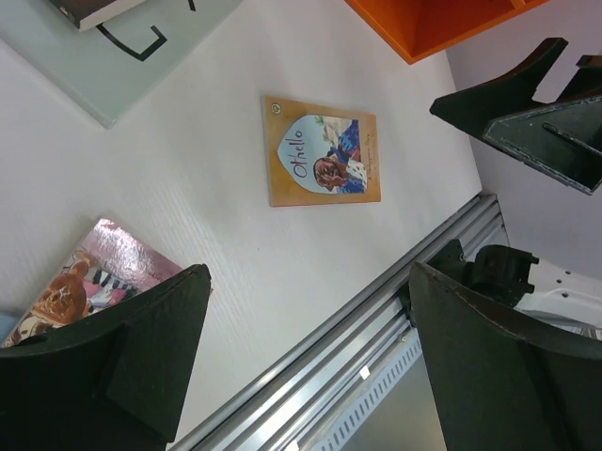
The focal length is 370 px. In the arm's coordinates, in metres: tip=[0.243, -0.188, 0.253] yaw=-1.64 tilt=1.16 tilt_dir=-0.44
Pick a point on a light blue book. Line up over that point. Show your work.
Light blue book: at (107, 65)
Where the gripper would land: (143, 278)
Error right in the image ≈ -0.048 m
Error up in the image ≈ 0.179 m
Image right, in the arm's axes = (cos(yaw), sin(yaw)) = (cos(-1.64), sin(-1.64)) = (-0.069, -0.998)
Image up, in the arm's axes = (-sin(yaw), cos(yaw)) = (0.998, -0.069)
Move = error right · image right + error up · image up = -0.048 · (-0.069, -0.998) + 0.179 · (0.998, -0.069) = (0.182, 0.036) m
New position = tip + move = (0.243, -0.188) + (0.182, 0.036) = (0.425, -0.152) m
Distance to move = √(0.182² + 0.036²) = 0.186 m
Already lined up (within 0.02 m)? 0.186 ≥ 0.02, so no
